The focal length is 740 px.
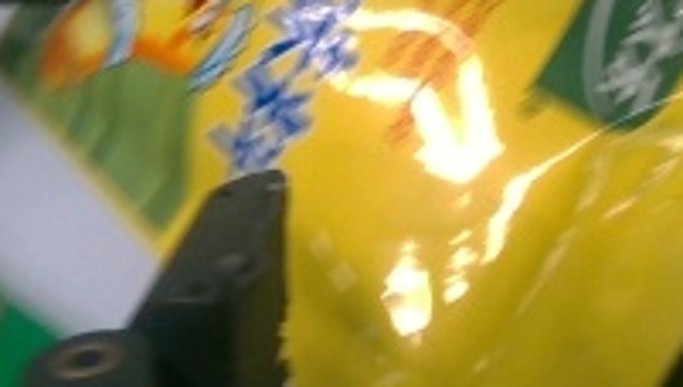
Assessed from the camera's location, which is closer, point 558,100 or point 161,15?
point 558,100

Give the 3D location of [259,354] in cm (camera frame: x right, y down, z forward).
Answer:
(-0.9, 1.7, 7.9)

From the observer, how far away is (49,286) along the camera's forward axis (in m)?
0.169

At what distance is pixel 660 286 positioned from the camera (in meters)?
0.076

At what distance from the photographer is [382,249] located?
117mm

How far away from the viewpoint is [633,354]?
76mm

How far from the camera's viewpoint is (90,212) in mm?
172

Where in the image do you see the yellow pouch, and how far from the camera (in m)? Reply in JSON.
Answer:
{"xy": [514, 120], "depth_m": 0.115}

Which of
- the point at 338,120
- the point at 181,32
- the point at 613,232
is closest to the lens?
the point at 613,232

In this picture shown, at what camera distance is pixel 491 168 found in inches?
4.48

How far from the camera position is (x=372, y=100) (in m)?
0.125

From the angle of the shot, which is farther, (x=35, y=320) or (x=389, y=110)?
(x=35, y=320)

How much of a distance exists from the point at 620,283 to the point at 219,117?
8.4 centimetres

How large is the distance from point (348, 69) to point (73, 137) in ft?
0.252

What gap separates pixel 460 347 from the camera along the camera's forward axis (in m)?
0.087

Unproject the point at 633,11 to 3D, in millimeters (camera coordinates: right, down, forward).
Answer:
(45, -28, 111)

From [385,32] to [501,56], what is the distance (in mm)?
21
